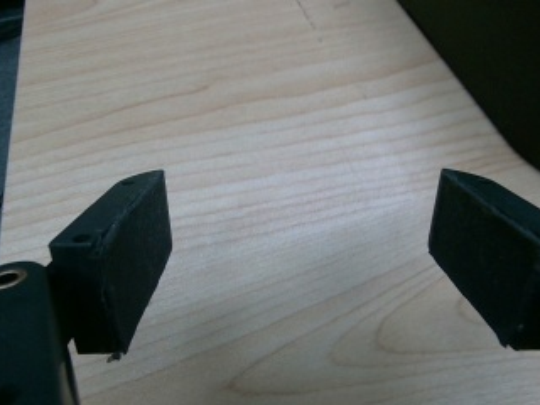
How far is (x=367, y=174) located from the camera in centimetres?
14.6

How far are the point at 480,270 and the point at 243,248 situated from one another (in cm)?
7.6

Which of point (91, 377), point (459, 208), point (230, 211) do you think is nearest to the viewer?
point (459, 208)

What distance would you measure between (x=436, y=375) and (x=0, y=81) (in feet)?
4.84

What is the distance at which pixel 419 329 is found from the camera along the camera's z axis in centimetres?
11.5

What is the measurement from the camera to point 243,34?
196 millimetres

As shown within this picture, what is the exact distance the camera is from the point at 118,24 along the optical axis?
0.666 feet

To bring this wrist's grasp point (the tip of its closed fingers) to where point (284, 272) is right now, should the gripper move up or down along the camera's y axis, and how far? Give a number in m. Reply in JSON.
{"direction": "down", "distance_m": 0.029}

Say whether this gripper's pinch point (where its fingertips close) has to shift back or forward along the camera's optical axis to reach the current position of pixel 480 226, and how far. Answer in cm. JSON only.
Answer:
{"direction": "back", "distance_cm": 2.7}

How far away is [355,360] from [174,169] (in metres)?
0.10

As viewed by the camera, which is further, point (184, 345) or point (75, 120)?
point (75, 120)

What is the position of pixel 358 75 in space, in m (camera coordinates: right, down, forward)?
(0.043, -0.062, 0.177)

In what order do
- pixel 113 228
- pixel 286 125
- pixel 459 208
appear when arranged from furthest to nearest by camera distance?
1. pixel 286 125
2. pixel 459 208
3. pixel 113 228

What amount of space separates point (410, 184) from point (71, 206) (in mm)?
132

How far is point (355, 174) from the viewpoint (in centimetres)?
14.6

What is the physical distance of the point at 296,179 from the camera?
0.15 m

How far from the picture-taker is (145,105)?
0.557 feet

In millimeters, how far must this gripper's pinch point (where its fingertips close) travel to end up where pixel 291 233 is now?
31

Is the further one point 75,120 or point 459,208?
point 75,120

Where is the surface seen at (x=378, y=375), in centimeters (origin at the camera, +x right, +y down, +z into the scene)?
(3.3, 5.2, 10.8)

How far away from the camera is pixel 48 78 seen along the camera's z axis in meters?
0.18

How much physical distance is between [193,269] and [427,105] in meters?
0.13

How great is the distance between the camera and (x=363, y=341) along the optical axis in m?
0.11

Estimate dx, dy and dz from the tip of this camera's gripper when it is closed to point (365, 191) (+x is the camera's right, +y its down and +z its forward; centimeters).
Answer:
(3.0, 0.0, 3.4)

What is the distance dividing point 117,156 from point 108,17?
0.10 m

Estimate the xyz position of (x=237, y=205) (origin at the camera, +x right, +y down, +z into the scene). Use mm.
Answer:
(-13, 1, 141)

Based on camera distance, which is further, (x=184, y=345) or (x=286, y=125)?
(x=286, y=125)
